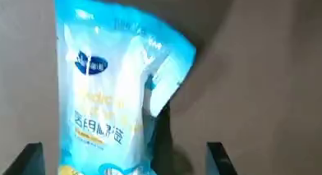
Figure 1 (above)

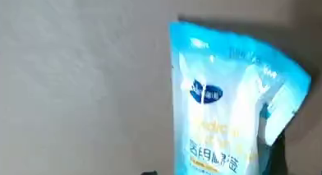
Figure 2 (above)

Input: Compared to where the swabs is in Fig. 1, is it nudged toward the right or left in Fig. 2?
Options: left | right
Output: right
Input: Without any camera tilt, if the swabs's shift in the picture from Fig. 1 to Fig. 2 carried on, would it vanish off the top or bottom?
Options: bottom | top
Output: bottom
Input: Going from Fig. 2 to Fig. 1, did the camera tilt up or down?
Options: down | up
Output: down
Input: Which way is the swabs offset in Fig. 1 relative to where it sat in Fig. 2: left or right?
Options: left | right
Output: left
